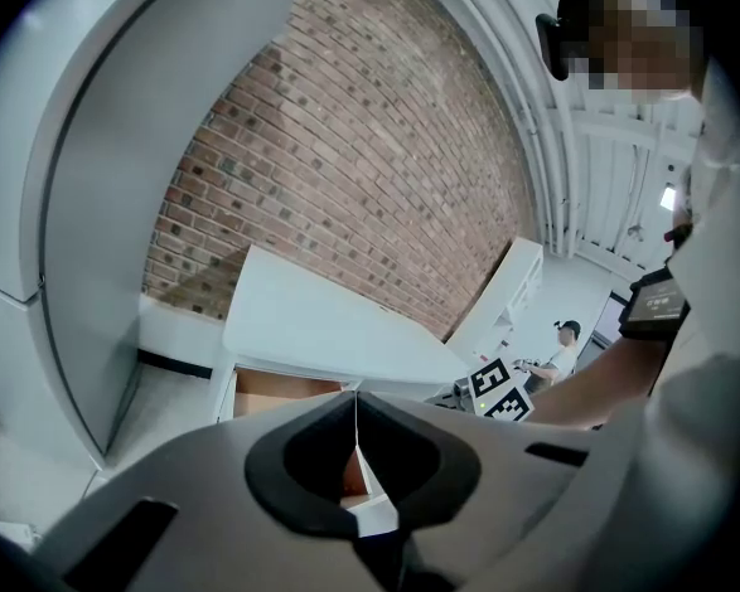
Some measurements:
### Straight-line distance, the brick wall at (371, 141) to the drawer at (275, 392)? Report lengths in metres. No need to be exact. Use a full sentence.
As the crow flies, the brick wall at (371, 141) to the drawer at (275, 392) is 1.02 m.

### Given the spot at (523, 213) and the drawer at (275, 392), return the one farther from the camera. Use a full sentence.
Depth comparison of the spot at (523, 213) and the drawer at (275, 392): the farther is the spot at (523, 213).

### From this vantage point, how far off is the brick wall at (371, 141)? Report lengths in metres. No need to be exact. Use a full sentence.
The brick wall at (371, 141) appears at a camera distance of 0.72 m.

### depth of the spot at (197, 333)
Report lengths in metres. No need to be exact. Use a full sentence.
As far as I can tell, the spot at (197, 333) is 0.68 m from the camera.

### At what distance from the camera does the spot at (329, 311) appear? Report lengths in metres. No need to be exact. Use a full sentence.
The spot at (329, 311) is at a depth of 0.58 m.

